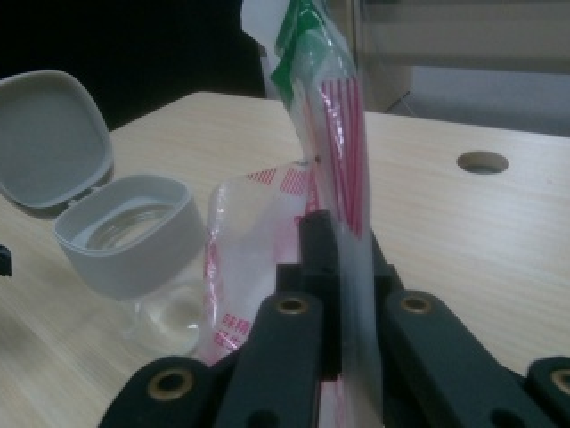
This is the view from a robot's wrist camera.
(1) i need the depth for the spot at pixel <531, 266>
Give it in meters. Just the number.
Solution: 0.278
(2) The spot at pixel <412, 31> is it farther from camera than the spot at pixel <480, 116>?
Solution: no
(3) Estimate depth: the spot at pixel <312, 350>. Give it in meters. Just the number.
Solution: 0.060
